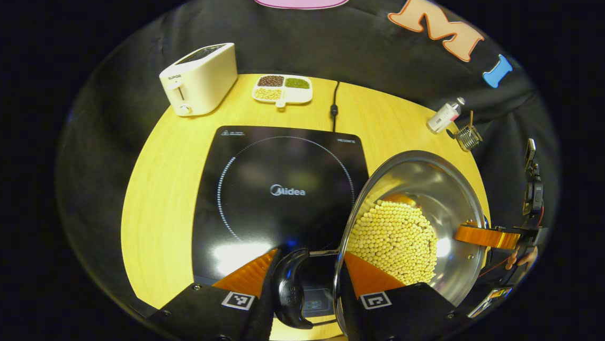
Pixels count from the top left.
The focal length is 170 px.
Q1. Estimate how far the surface at <234, 252> lies from the surface at <351, 76> in the physical scene. A rough figure will do.
A1. They're about 61 cm apart.

Q2. From the camera's point of view, which is nearer: the surface at <376, 290> or the surface at <234, 252>?
A2. the surface at <376, 290>

Q3. How far does the camera sit from the surface at <419, 136>? A rough figure will do.
A3. Looks like 43 cm.

